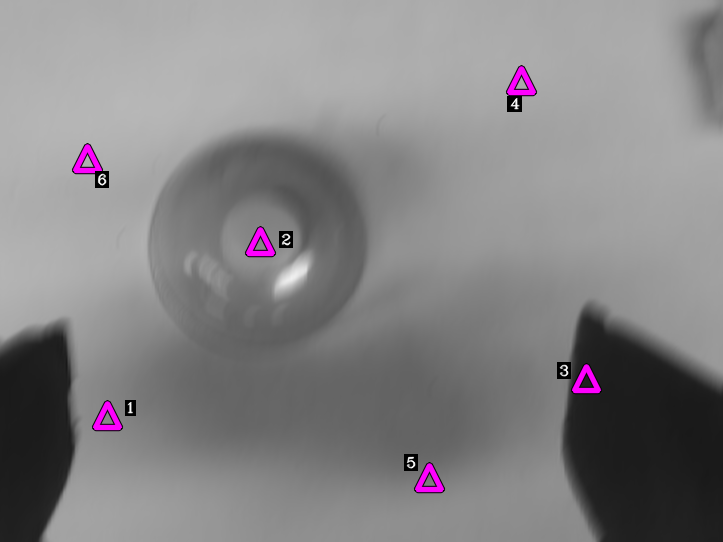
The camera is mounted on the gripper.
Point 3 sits 0.102 m from the camera.
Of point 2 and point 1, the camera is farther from point 1.
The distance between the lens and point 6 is 0.216 m.
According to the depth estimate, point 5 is 0.233 m from the camera.
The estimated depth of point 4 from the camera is 0.236 m.
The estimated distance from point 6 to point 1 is 0.078 m.
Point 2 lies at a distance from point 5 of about 0.097 m.
